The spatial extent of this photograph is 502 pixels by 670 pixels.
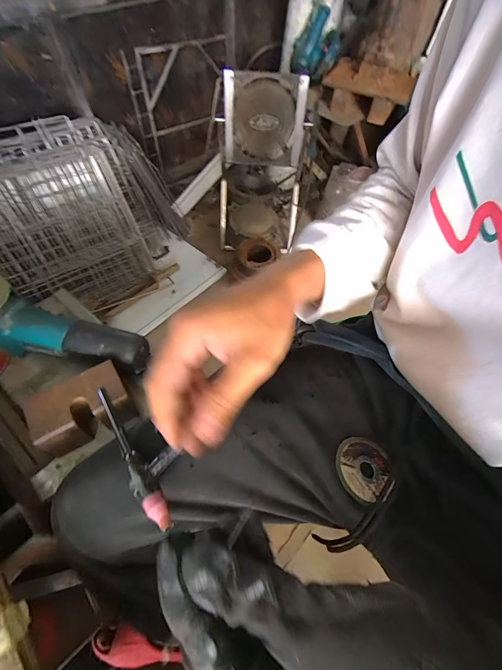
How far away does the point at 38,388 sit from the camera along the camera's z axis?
1.439ft

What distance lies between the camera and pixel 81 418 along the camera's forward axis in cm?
38.0

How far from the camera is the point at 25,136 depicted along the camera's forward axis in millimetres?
936

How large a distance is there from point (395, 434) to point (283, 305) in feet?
0.656

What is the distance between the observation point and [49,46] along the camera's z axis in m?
0.962

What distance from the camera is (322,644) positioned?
4.65 inches

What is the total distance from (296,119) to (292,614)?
139.2 cm

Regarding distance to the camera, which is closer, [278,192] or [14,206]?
[14,206]

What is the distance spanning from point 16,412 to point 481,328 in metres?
0.522

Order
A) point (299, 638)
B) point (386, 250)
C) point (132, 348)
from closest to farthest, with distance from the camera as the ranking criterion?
point (299, 638), point (386, 250), point (132, 348)

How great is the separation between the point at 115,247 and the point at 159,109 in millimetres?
672

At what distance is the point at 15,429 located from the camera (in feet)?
1.271

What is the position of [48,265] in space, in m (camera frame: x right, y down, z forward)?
(-0.724, -0.250, 1.085)

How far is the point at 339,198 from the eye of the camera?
1525 mm

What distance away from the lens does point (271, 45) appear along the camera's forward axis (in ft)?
4.793

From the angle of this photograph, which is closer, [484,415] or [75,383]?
[484,415]

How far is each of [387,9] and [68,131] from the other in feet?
3.735

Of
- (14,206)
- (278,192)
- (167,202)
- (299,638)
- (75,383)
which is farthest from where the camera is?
(278,192)

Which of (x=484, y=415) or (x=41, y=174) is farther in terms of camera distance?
(x=41, y=174)

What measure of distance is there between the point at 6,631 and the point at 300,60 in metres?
1.747

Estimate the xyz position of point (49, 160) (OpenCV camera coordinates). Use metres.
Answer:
(-0.664, -0.574, 1.000)

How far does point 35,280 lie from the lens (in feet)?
3.533

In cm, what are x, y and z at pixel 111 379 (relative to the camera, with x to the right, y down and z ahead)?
(-17.3, 5.5, 37.7)
